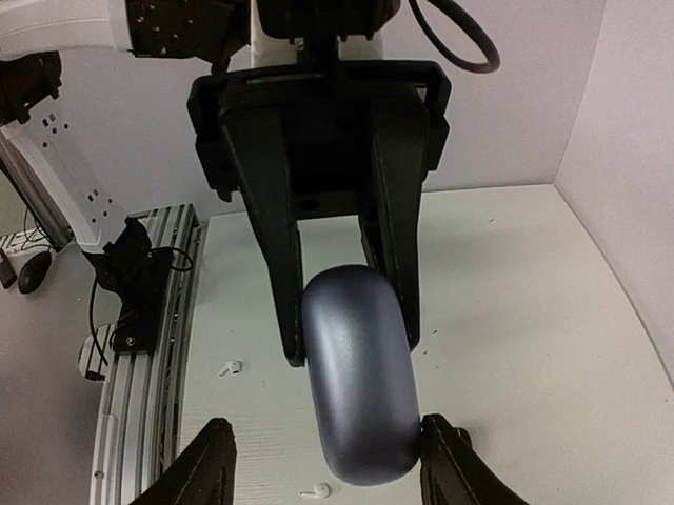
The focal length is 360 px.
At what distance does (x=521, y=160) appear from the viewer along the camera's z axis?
631mm

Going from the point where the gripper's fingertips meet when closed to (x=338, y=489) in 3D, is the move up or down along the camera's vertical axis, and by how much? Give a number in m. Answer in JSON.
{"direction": "down", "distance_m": 0.210}

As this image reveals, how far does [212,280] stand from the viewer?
55.6cm

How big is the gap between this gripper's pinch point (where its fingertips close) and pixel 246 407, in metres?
0.366

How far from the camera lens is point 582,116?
538mm

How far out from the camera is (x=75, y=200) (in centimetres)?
33.7

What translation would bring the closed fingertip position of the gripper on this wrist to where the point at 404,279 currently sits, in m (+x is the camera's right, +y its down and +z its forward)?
(0.023, -0.044, 0.011)

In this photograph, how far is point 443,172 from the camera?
0.640m

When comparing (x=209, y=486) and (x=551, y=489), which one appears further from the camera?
(x=551, y=489)

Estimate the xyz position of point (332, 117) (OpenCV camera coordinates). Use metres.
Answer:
(0.001, -0.049, 0.124)

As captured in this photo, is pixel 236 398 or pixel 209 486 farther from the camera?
pixel 236 398

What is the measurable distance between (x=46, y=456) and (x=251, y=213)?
54.0 cm

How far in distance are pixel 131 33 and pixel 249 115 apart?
0.146 metres

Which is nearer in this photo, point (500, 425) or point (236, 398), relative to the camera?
point (500, 425)

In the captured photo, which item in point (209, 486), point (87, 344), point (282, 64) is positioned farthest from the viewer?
point (87, 344)

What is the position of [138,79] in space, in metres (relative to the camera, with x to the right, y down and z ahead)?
(-0.292, -0.265, 0.457)

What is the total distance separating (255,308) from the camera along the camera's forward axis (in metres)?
0.516

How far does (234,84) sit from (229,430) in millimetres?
119

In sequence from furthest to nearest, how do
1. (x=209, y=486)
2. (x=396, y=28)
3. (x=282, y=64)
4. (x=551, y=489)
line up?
(x=396, y=28) > (x=551, y=489) > (x=282, y=64) > (x=209, y=486)

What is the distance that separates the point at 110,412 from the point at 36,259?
15.76 inches

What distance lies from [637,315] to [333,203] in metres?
0.624

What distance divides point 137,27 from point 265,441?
1.385 feet

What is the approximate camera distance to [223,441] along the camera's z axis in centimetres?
8.4

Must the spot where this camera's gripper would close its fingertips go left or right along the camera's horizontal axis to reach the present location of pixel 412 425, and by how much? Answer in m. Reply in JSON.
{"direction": "right", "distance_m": 0.021}

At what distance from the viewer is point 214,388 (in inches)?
17.08

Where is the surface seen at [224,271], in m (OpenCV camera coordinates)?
(-0.169, 0.030, 0.566)

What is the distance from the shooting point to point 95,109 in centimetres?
47.8
